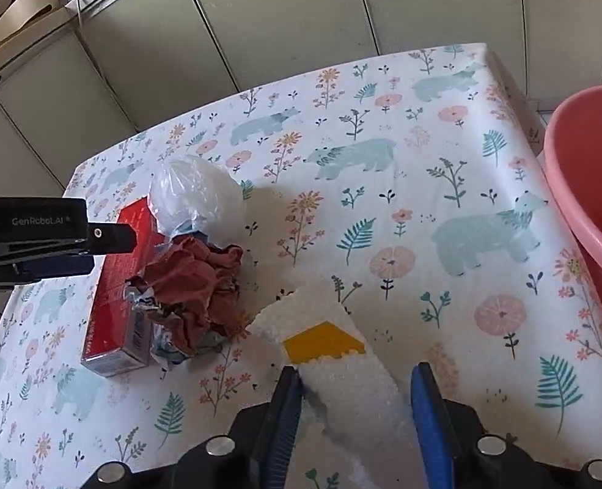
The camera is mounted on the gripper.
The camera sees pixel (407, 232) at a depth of 8 inches.
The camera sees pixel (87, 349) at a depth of 8 inches.
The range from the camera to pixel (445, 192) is 8 inches.
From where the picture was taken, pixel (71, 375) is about 9 inches away.
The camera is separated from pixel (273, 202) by 10 inches.
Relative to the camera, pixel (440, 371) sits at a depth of 5 inches.
